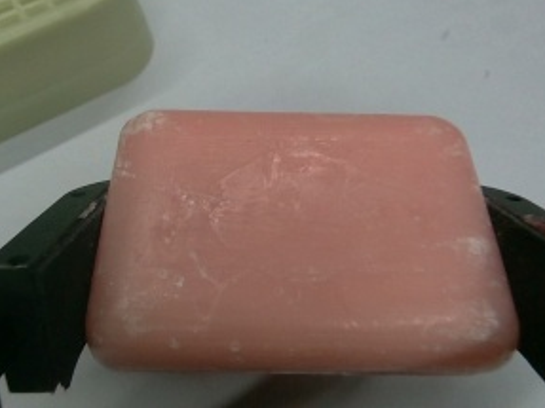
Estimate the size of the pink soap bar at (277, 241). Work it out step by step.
True span ≈ 7.1 cm
Edges: (100, 239), (495, 245)
Apparent span = √((495 − 100)² + (245 − 239)²) = 395 px
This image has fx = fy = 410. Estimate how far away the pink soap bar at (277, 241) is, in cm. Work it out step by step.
Distance from the camera = focal length × true span ÷ apparent span = 410 × 7.1 ÷ 395 = 7.4 cm
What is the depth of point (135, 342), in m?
0.064
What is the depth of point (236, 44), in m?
0.155
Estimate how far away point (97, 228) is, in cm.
7.9
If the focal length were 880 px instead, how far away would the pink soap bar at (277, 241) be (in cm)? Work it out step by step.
Distance from the camera = focal length × true span ÷ apparent span = 880 × 7.1 ÷ 395 = 15.8 cm
